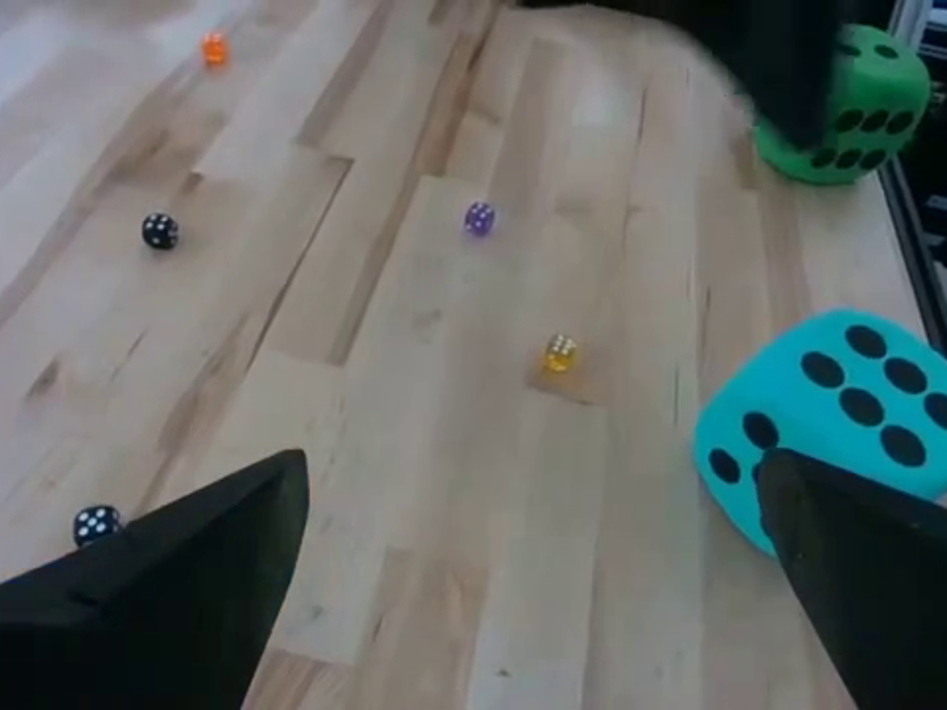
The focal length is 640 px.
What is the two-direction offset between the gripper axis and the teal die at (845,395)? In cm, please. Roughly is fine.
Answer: 13 cm to the right, then 4 cm down
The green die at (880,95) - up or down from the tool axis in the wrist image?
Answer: up
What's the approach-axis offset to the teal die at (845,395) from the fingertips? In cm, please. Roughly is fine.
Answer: 12 cm
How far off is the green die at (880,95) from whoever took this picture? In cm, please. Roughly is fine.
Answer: 40 cm
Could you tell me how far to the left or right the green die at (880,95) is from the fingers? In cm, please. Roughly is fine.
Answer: 24 cm to the right
